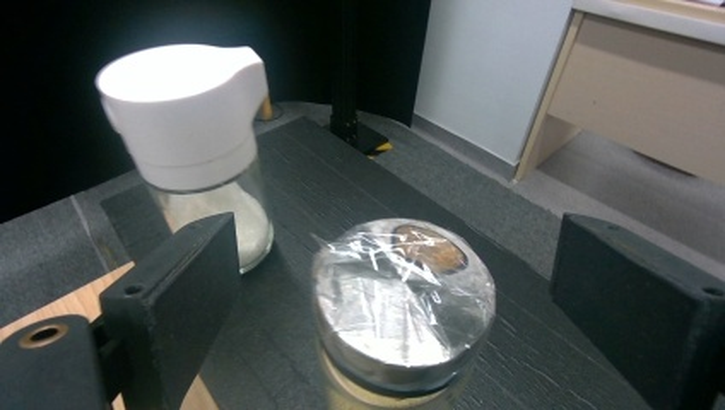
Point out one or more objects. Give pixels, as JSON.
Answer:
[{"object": "shiny metal lid", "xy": [402, 299]}, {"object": "white-capped shaker", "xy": [192, 146]}]

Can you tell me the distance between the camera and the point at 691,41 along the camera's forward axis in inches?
40.25

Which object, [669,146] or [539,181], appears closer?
[669,146]

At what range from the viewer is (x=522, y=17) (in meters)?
1.279

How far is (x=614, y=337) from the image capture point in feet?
0.260

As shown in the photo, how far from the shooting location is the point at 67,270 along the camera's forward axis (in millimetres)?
1260

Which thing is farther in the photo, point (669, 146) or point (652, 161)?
point (652, 161)

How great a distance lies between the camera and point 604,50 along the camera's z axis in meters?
1.175

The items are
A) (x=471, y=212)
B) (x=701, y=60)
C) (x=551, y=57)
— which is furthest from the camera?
(x=471, y=212)

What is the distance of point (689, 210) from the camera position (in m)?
1.534

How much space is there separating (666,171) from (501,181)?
774 millimetres

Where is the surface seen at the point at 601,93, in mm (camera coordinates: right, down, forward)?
(806, -381, 1247)

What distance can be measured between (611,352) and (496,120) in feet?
5.276

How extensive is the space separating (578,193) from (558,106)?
18.00 inches

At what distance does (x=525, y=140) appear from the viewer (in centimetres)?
152.0

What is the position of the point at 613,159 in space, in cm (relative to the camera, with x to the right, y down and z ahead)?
(121.3, -22.4, 178.9)

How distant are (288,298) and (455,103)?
153.5cm

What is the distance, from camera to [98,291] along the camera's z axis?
52.3 centimetres
